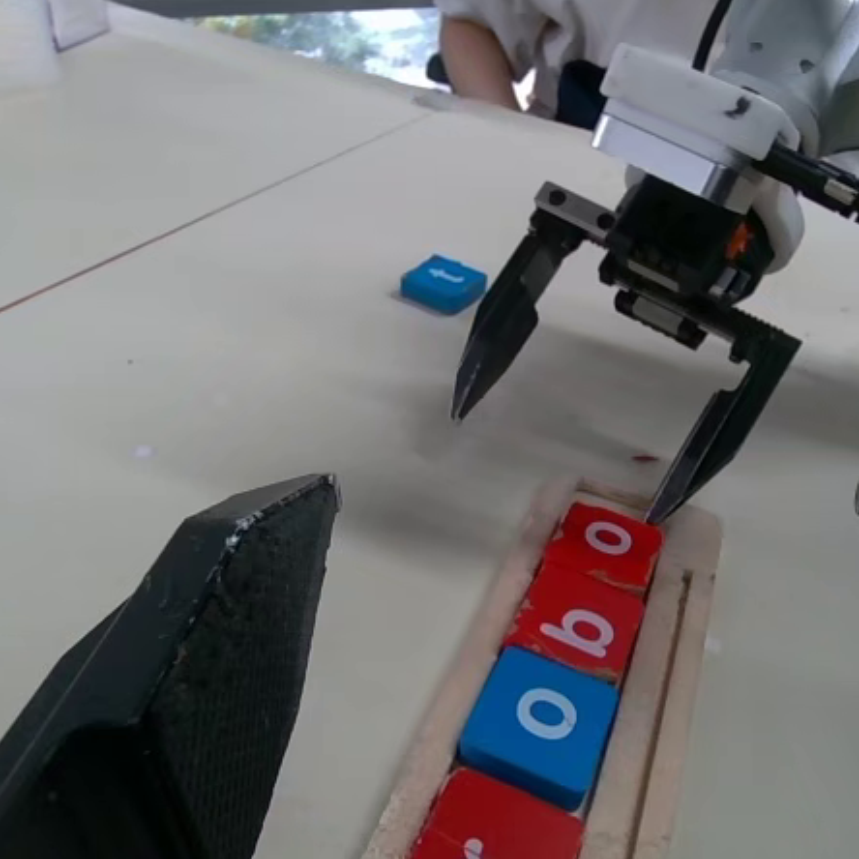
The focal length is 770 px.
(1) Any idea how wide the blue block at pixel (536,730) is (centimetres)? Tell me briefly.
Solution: The estimated width of the blue block at pixel (536,730) is 3.3 centimetres.
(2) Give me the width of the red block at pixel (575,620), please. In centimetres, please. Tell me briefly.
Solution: The width across the red block at pixel (575,620) works out to 3.3 centimetres.
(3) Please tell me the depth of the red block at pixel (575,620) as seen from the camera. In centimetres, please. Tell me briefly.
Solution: The depth of the red block at pixel (575,620) is 21.7 centimetres.
